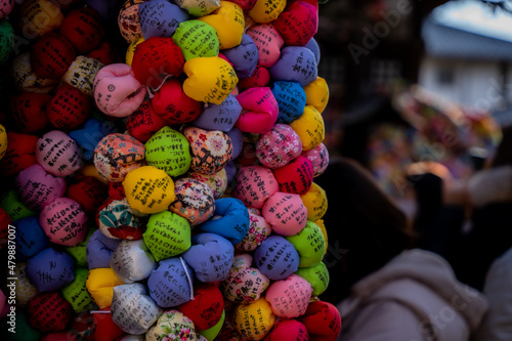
Query: Is the yellow fabric ball seen at (209, 79) more than 1 inch in width?
Result: Yes
